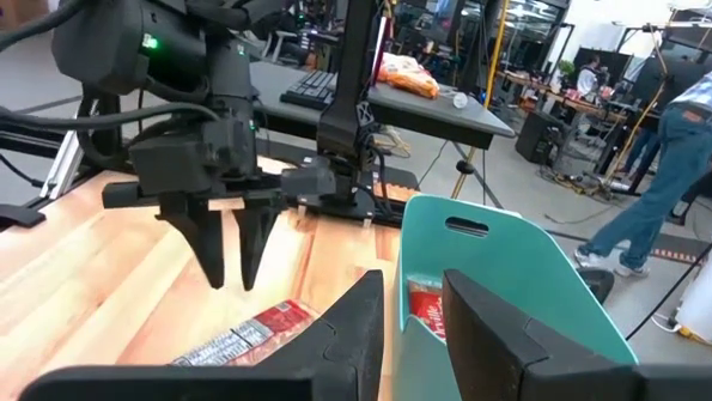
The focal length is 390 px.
Operator: What lateral offset separates the basket @ (x=467, y=237) from the gripper's fingertips (meters)?
Robot: right by 0.104 metres
Operator: how far ahead along the gripper direction is the basket @ (x=467, y=237)
In meters, please.
Robot: 0.376 metres
